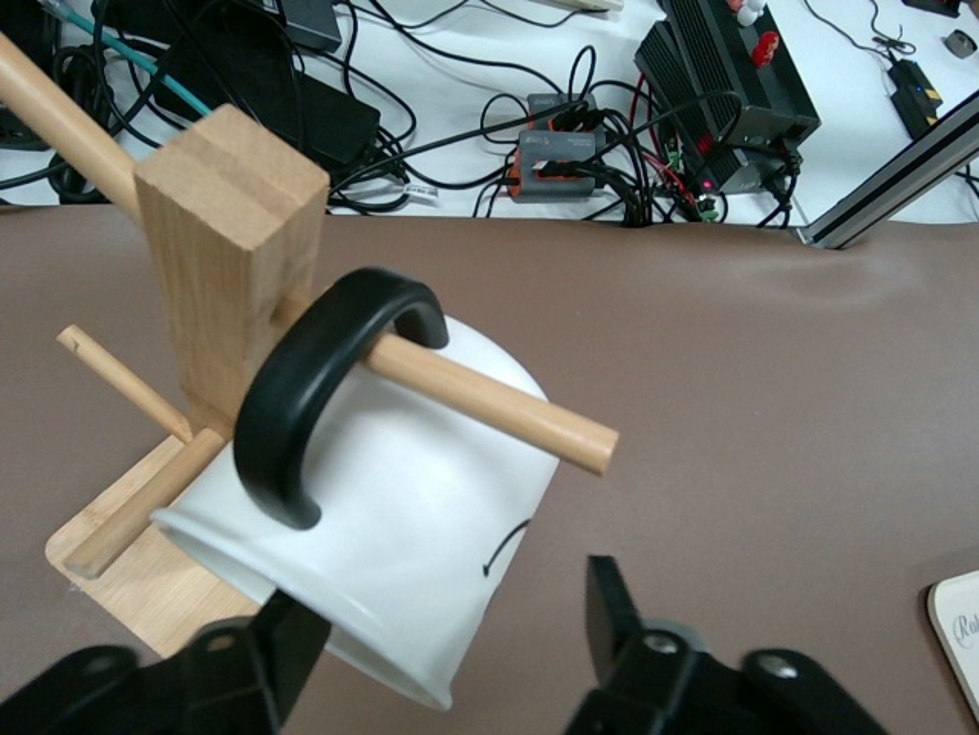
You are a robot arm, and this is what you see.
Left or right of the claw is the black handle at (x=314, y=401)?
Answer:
Left
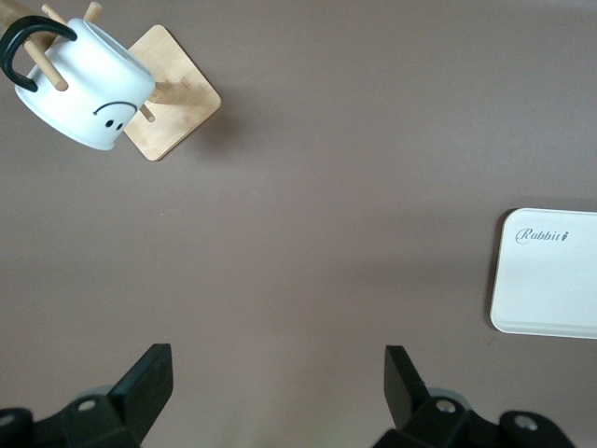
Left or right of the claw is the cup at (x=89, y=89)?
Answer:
Left
